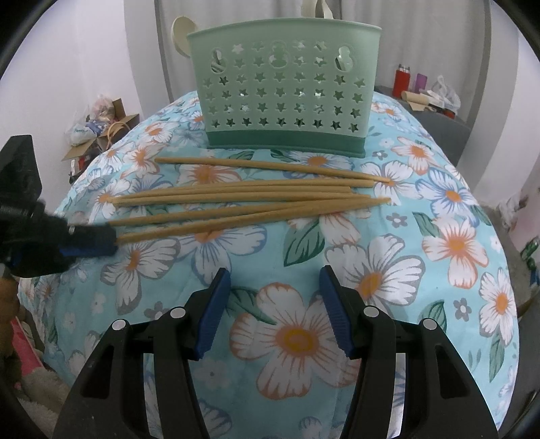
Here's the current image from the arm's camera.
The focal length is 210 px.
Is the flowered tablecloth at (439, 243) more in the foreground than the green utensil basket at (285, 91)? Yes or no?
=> yes
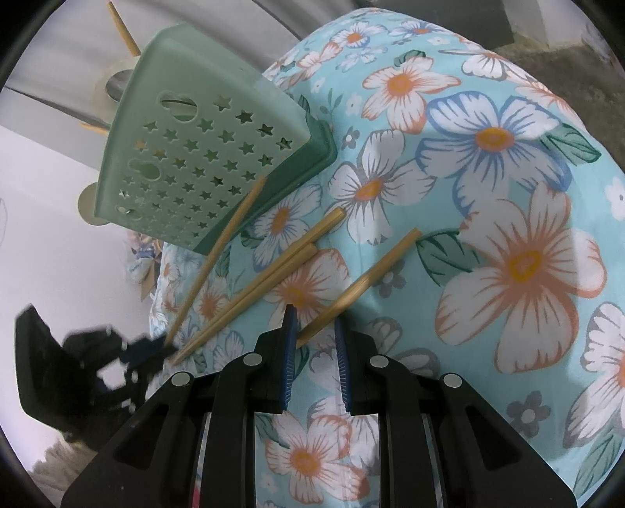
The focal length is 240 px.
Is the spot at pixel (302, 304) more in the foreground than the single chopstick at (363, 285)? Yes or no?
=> no
